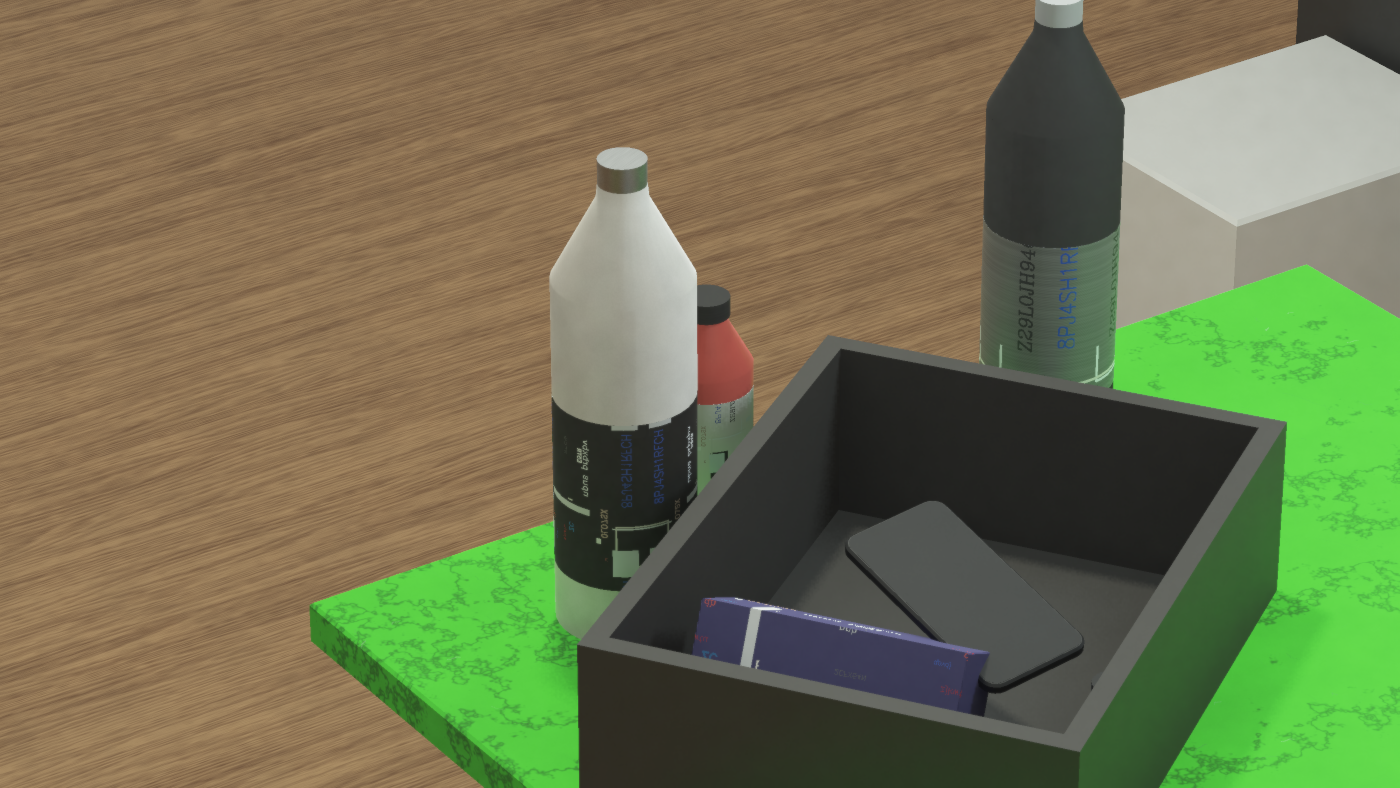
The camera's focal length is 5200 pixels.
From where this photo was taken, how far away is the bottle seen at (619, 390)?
3.09 metres.
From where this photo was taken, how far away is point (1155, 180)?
4.56 metres.
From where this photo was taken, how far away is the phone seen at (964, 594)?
3.04 metres.
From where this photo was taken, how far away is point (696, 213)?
5.05 metres.
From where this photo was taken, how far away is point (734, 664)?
2.93 metres.
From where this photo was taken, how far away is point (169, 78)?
5.32 metres.
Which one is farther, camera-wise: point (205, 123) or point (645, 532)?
Point (205, 123).
